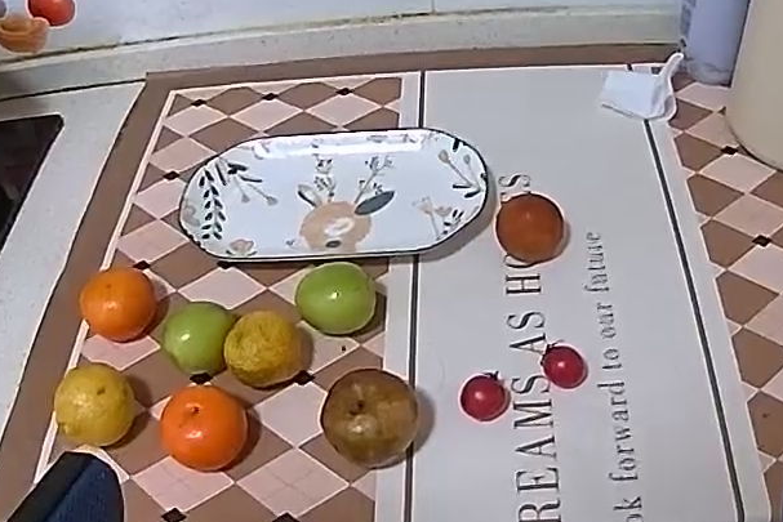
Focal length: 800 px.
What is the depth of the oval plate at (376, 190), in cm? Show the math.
Real size ≈ 28.4 cm
Edge pixels: (180, 204), (488, 188)
Size in pixels = √((488 − 180)² + (204 − 188)²) = 308 px
Depth = focal length × real size / size in pixels = 800 × 28.4 / 308 = 73.8 cm
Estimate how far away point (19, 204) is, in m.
0.759
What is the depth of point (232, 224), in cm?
70.8
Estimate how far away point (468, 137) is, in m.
0.787
